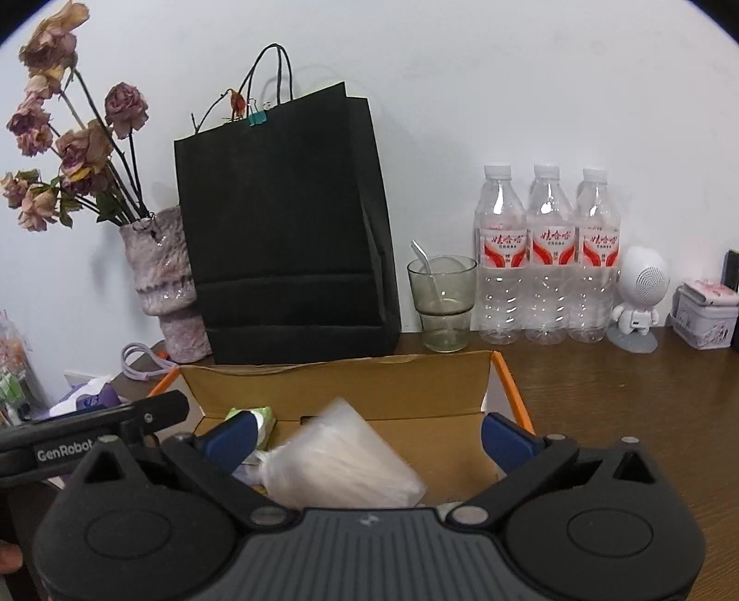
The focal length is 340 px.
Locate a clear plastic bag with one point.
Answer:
(342, 463)

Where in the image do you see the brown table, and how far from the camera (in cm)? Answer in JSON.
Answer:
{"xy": [624, 393], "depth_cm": 29.6}

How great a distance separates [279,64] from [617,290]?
55.1 centimetres

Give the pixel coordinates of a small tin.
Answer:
(705,315)

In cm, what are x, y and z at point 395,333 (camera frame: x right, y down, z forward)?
(3.0, 0.0, 42.9)

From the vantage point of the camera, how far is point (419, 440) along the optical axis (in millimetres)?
298

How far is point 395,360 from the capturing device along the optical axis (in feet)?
0.965

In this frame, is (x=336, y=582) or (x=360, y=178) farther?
(x=360, y=178)

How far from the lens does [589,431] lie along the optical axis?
266 mm

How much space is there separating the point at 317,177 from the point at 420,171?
0.484ft

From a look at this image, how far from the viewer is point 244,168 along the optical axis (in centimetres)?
34.3

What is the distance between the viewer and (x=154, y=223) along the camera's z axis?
0.385m

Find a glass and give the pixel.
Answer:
(444, 303)

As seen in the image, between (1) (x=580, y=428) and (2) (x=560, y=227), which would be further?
(2) (x=560, y=227)

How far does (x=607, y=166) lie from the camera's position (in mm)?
328

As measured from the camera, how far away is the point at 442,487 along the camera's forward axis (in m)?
0.248

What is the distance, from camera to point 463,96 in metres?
0.337

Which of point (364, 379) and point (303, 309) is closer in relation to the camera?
point (364, 379)

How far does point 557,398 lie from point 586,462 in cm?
28.1

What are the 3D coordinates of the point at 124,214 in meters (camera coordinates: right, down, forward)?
(-0.352, -0.170, 0.376)

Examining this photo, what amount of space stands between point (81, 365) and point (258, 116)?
1012mm
